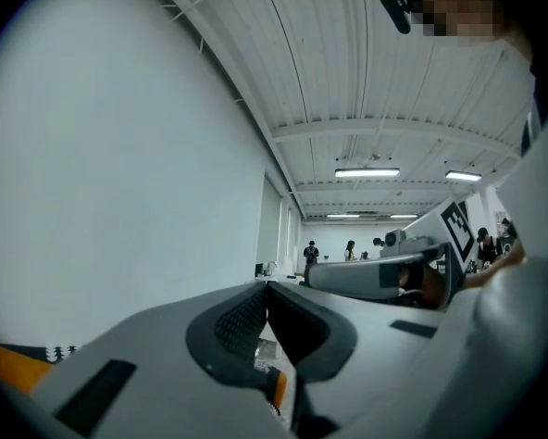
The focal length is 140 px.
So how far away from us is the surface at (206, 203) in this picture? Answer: Approx. 0.969 m
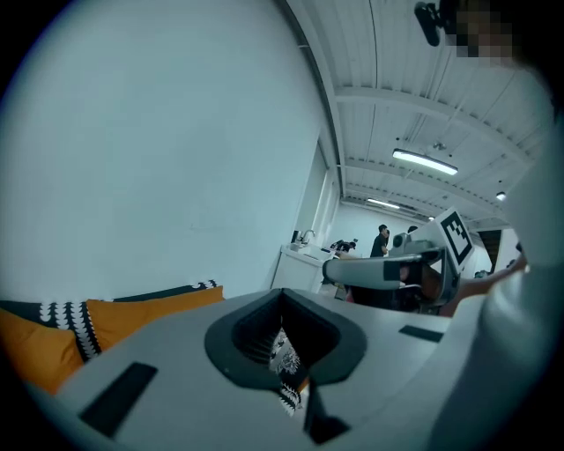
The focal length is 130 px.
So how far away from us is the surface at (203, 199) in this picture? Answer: Approx. 0.547 m
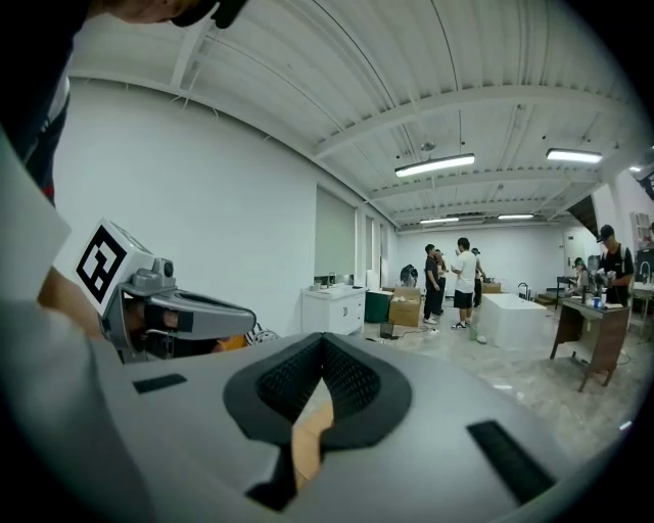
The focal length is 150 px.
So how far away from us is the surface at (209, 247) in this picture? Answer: Approx. 1.212 m
